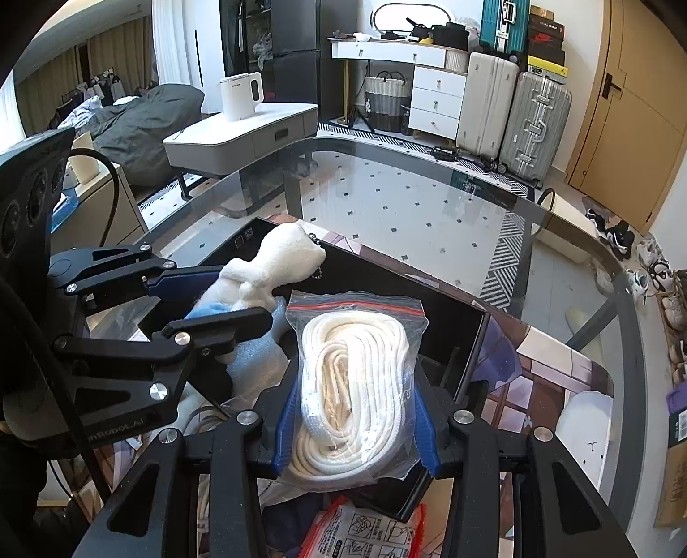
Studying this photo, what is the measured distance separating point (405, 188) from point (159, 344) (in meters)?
0.392

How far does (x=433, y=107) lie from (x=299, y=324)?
1896 millimetres

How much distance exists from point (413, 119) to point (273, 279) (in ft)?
6.362

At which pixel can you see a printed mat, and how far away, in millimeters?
(552, 369), 187 millimeters

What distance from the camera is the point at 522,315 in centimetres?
23.7

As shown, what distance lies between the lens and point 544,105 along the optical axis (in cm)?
101.0

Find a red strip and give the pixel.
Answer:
(368, 539)

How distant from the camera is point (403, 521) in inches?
2.92

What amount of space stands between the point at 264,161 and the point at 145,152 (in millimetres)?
1364

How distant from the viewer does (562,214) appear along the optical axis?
2.632 feet

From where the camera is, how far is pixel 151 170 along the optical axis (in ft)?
4.165

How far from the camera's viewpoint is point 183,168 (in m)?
1.069

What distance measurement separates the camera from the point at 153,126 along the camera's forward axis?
3.835 feet

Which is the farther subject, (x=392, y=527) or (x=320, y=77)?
(x=320, y=77)

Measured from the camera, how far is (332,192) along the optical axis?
39.3 centimetres

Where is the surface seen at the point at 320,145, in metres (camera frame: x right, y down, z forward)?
(-0.051, -0.285, 0.536)

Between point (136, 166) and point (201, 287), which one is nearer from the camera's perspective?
point (201, 287)

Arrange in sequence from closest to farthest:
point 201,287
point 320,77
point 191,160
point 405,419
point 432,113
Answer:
point 405,419 < point 201,287 < point 191,160 < point 432,113 < point 320,77

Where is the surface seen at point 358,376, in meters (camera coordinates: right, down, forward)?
(0.006, 0.039, 0.105)
